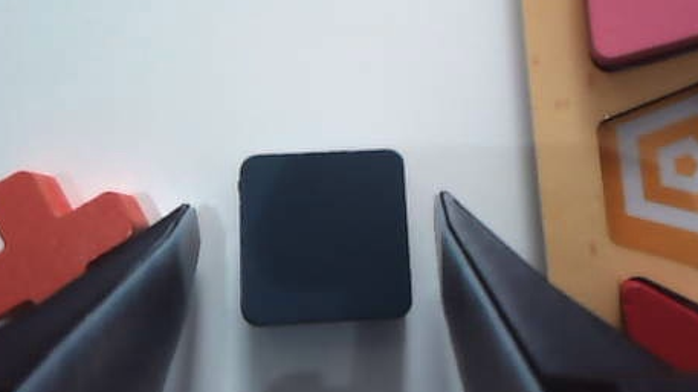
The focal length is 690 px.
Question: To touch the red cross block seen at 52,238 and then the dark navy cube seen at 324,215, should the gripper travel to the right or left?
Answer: Right.

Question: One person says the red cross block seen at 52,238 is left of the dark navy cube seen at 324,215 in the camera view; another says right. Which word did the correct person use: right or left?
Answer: Left.

